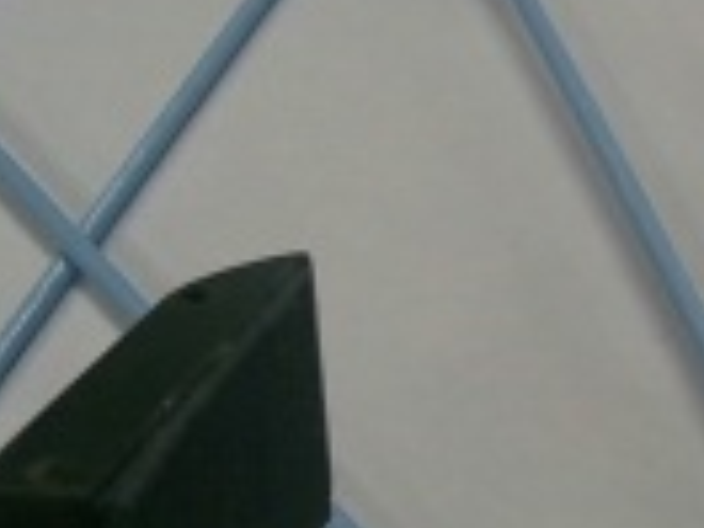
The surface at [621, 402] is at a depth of 18.0 cm.
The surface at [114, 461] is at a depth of 7.2 cm.
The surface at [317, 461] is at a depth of 9.6 cm.
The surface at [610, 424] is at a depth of 17.9 cm.
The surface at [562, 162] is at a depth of 21.1 cm.
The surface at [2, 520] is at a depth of 7.0 cm.
